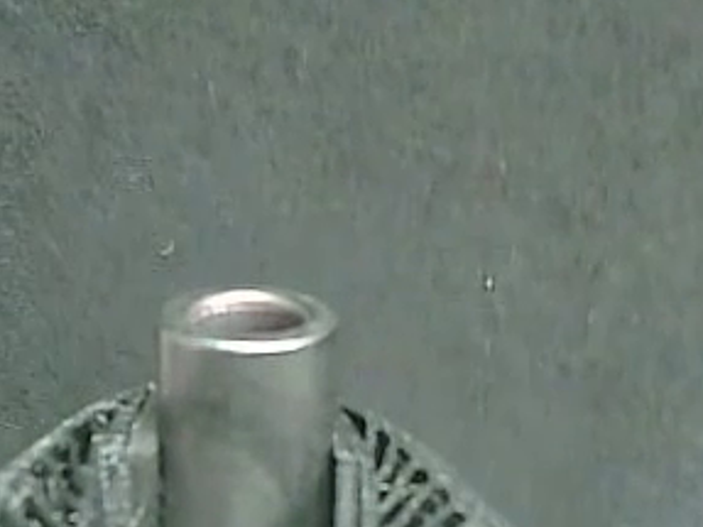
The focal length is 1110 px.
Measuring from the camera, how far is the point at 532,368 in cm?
24.7

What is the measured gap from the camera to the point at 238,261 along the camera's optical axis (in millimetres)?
244

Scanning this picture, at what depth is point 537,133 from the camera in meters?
0.24

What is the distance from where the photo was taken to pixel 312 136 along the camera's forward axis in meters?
0.24

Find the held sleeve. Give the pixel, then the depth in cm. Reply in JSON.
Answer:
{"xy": [248, 420], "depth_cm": 11.8}

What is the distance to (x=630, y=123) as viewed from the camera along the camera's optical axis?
0.24 metres

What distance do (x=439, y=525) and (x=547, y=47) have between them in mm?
153

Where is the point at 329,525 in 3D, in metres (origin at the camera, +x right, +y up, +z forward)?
(-0.003, -0.030, 0.129)

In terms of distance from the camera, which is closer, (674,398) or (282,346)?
(282,346)

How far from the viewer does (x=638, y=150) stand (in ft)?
0.80

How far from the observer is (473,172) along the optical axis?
24.3 cm

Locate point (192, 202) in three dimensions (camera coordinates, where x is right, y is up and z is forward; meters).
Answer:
(-0.035, 0.014, 0.243)

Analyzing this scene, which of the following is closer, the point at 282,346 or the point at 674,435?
the point at 282,346

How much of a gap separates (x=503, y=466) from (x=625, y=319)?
4.2 centimetres

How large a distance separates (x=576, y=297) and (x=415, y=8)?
0.234 feet

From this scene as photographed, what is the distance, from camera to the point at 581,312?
246 mm
